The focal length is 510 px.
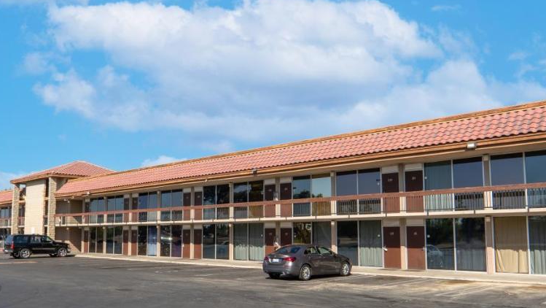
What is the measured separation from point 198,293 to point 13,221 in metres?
51.0

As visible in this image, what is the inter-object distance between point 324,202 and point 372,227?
3230 mm

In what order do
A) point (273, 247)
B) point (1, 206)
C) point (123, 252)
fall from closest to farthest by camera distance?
point (273, 247)
point (123, 252)
point (1, 206)

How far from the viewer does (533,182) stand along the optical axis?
921 inches

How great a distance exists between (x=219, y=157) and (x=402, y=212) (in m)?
16.0

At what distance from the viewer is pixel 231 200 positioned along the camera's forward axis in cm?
3596

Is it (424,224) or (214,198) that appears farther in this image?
(214,198)

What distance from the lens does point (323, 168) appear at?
97.8ft

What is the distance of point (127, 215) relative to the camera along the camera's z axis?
43624 millimetres

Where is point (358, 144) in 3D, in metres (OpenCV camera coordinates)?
(4.64, -0.46, 28.95)

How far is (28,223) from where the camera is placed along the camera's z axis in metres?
54.8

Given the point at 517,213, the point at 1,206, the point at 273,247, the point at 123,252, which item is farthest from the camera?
the point at 1,206

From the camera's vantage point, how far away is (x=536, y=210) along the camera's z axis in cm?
2278

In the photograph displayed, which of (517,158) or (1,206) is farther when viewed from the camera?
(1,206)

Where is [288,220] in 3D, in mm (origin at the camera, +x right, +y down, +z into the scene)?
(892, 4105, 31611)

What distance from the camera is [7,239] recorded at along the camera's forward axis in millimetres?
39668

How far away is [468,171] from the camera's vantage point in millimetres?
25311

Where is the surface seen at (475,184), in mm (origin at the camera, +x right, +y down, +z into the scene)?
(9412, 1473, 24946)

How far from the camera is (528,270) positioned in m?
23.2

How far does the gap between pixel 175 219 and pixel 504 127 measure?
24014 mm

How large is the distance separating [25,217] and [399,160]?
45915mm

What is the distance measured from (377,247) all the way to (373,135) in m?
6.19

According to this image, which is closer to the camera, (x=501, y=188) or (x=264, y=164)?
(x=501, y=188)
